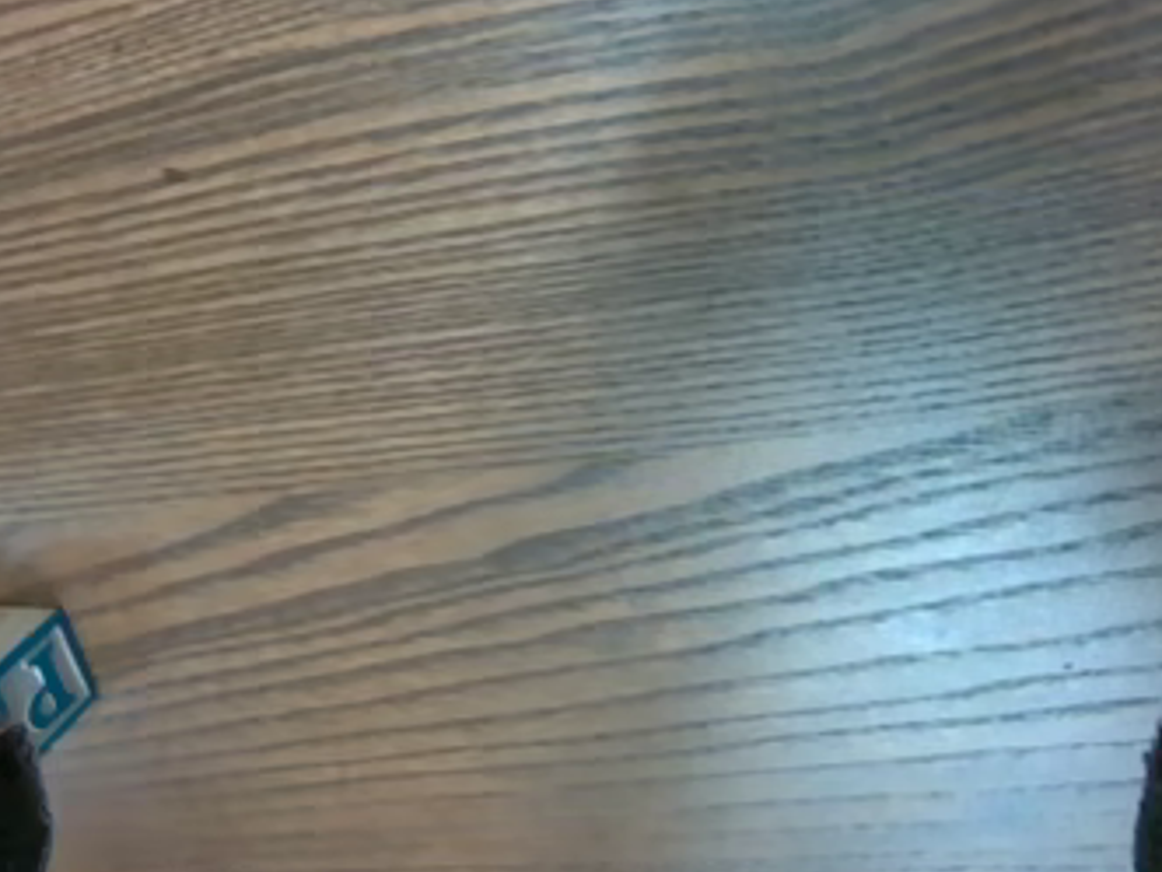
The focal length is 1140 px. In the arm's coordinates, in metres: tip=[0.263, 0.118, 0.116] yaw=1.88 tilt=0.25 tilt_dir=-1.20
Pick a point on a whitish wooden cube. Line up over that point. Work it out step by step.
Whitish wooden cube: pixel (1, 667)
Going straight down, the gripper lands at: (760, 269)
Offset right in the image: about -0.173 m
Offset up in the image: about -0.111 m
Image right, in the arm's axes = (cos(yaw), sin(yaw)) = (cos(1.88), sin(1.88)) = (-0.304, 0.953)
Image up, in the arm's axes = (-sin(yaw), cos(yaw)) = (-0.953, -0.304)
Move = offset right * image right + offset up * image up = -0.173 * (-0.304, 0.953) + (-0.111) * (-0.953, -0.304) = (0.158, -0.131) m
Goal = tip + move = (0.263, 0.118) + (0.158, -0.131) = (0.421, -0.013) m
Length of the move = sqrt(0.158^2 + (-0.131)^2) = 0.205 m
Lined up already (within 0.02 m)? 0.205 >= 0.02, so no
